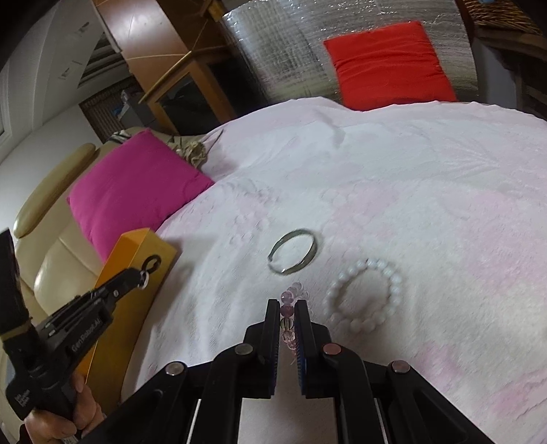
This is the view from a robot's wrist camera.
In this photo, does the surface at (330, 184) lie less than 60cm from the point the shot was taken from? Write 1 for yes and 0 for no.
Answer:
1
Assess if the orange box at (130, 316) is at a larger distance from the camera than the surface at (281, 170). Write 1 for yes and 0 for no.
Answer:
0
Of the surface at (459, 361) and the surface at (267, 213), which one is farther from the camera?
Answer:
The surface at (267, 213)
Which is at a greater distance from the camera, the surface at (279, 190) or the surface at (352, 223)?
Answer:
The surface at (279, 190)
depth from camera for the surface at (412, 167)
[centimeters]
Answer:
24.5cm
